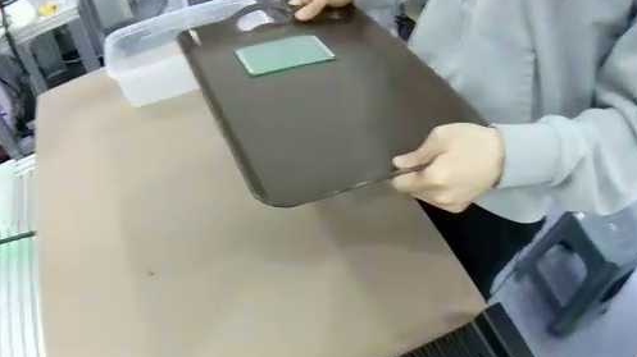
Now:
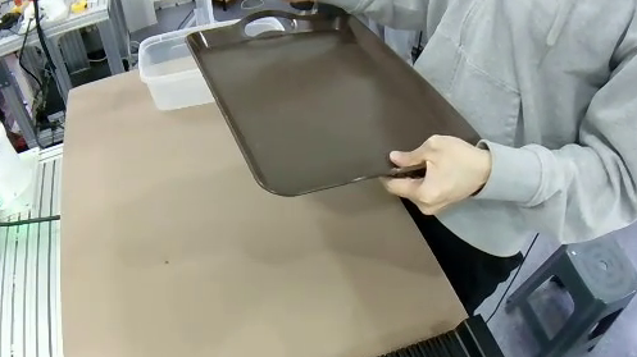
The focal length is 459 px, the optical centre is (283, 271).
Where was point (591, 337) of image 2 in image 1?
[604, 300]
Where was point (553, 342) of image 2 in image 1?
[566, 308]
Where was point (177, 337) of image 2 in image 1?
[169, 355]
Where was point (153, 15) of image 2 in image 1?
[127, 10]
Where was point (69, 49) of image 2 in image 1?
[43, 52]
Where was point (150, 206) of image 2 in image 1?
[129, 212]
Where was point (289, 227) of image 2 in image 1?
[280, 221]
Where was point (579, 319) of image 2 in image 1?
[592, 283]
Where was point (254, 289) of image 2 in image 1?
[248, 295]
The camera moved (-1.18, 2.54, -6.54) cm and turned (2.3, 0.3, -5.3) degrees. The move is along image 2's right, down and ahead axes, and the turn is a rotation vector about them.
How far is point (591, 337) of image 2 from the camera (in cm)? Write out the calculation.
Match in image 1: (604, 300)
Lens distortion: too large to triangulate
Estimated depth: about 144.8 cm
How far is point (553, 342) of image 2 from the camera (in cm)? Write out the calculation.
Match in image 1: (566, 308)
Lens distortion: too large to triangulate
Estimated depth: about 142.4 cm
